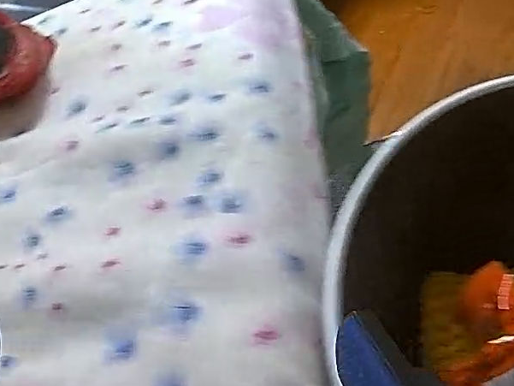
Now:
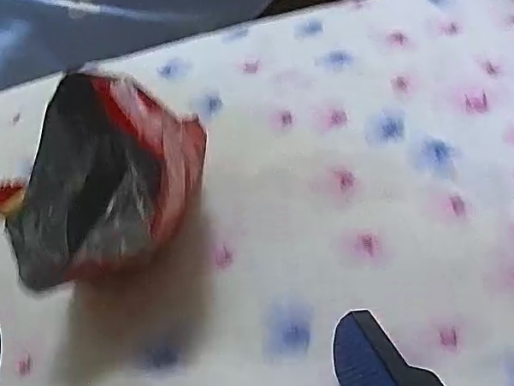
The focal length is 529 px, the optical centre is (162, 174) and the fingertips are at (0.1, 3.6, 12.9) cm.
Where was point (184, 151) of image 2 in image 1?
[40, 46]
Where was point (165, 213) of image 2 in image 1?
[21, 65]
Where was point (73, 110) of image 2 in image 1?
out of view
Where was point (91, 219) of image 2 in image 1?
out of view
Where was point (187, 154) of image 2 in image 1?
[42, 48]
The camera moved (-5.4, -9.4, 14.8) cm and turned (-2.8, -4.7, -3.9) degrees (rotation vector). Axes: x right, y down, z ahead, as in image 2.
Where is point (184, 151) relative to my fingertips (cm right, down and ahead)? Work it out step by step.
In image 1: (40, 46)
Lens distortion: too large to triangulate
Estimated depth ≈ 16.2 cm
Right of the camera = (x - centre x) * depth / focal length = (184 - 162) * 16.2 / 529 = 0.7 cm
Down from the camera = (y - centre y) * depth / focal length = (151 - 174) * 16.2 / 529 = -0.7 cm
From the fingertips = (right, down, depth) - fingertips = (0.7, -0.7, 16.2) - (0.1, 3.6, 12.9) = (0.6, -4.3, 3.3) cm
Is that point where the fingertips would close? no
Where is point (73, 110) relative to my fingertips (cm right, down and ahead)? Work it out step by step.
In image 1: out of view, so can't triangulate
Estimated depth ≈ 13.2 cm
Right of the camera = (x - centre x) * depth / focal length = (73 - 162) * 13.2 / 529 = -2.2 cm
Down from the camera = (y - centre y) * depth / focal length = (110 - 174) * 13.2 / 529 = -1.6 cm
From the fingertips = (right, down, depth) - fingertips = (-2.2, -1.6, 13.2) - (0.1, 3.6, 12.9) = (-2.3, -5.2, 0.3) cm
Is that point where the fingertips would close? no
